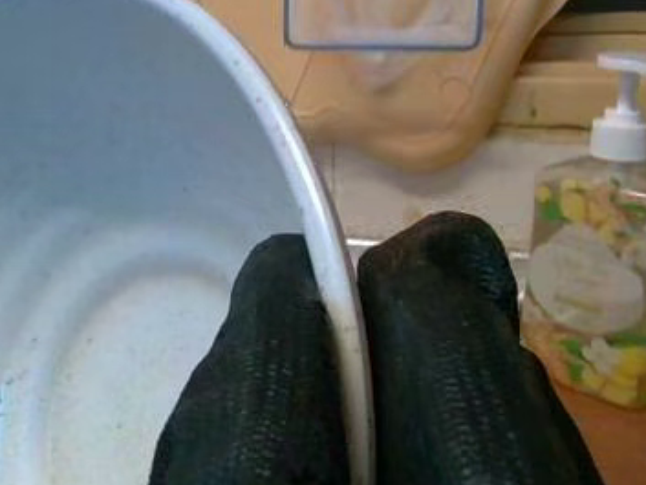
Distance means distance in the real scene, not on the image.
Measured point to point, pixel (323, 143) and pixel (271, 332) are 47 centimeters apart.
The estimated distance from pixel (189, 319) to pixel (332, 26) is 34 centimeters.
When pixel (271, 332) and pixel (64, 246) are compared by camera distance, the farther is pixel (64, 246).
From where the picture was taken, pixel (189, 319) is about 15 centimeters away.
